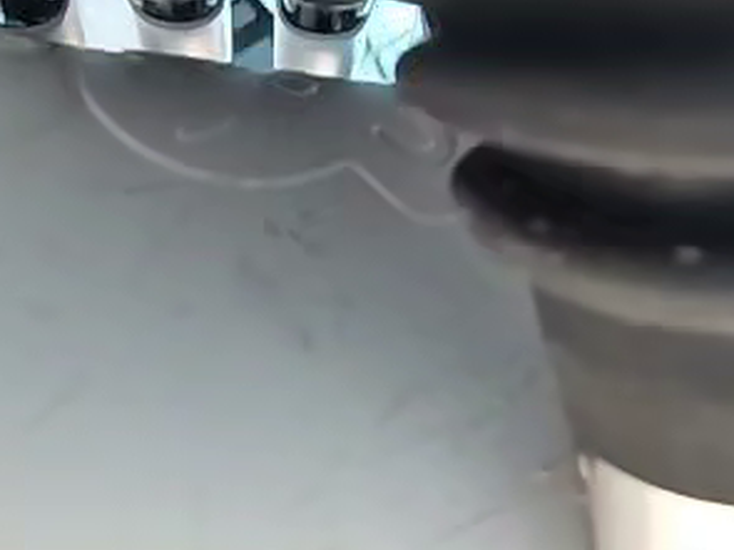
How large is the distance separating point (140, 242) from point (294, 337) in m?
0.022

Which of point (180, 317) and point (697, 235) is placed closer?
point (697, 235)

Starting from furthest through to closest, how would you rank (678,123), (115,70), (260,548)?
(115,70), (260,548), (678,123)

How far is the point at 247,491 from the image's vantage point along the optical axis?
0.081 m

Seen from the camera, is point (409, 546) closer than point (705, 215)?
No

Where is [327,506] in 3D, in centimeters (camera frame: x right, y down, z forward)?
(-0.4, 2.4, 8.2)

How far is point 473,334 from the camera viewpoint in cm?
9.3

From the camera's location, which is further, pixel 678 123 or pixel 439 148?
pixel 439 148

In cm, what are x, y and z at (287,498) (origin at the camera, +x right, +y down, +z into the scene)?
(-0.8, 2.4, 8.1)

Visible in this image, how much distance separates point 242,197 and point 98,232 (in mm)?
18

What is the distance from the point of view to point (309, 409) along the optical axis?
85 mm

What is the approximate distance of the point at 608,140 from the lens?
0.176 feet

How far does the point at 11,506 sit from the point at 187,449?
17mm

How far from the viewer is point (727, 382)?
0.201 ft

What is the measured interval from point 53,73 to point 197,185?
1.06 inches

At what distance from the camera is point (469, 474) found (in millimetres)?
86

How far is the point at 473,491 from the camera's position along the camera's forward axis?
8.5cm

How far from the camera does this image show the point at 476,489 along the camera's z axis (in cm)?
8.5

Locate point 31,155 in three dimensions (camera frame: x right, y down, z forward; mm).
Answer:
(-42, -15, 93)

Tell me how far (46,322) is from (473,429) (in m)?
0.050

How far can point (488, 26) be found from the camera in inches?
2.34

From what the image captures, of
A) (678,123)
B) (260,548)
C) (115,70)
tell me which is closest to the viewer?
(678,123)

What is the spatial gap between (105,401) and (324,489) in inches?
0.99
